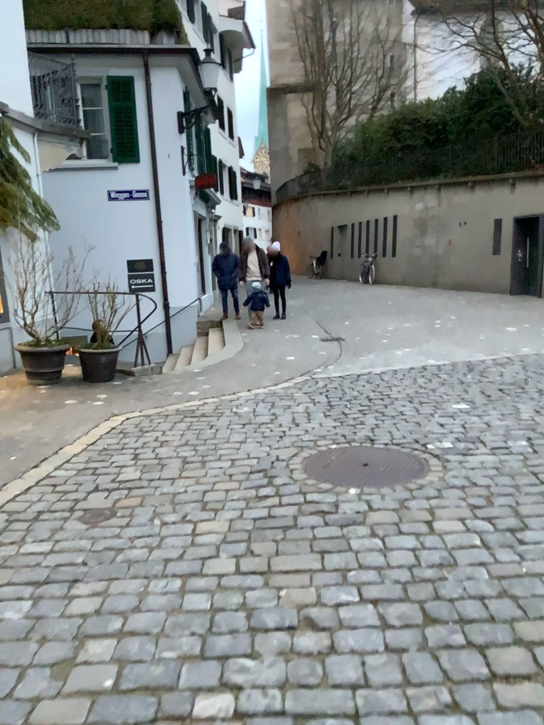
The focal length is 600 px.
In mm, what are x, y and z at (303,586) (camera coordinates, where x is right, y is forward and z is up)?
(126, 2320, -899)

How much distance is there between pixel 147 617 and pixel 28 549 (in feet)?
2.88

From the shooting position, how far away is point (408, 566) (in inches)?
95.3

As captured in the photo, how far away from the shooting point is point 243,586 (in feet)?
7.69

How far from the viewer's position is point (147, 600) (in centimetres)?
228

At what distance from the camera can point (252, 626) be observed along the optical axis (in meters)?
2.09

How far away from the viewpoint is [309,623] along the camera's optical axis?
6.85ft

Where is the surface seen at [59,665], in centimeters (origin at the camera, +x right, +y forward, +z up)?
(-68, 194, -101)

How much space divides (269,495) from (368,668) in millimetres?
1436

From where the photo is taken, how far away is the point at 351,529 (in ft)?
9.10

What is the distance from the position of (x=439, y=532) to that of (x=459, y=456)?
3.56 ft

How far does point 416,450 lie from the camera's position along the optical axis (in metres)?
3.85

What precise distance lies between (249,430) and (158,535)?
1779 millimetres

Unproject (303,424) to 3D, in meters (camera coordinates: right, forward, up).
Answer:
(0.25, 4.60, -0.54)

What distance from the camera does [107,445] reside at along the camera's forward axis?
434cm

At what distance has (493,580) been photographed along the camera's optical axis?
228 cm

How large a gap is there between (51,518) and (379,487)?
1.74 m
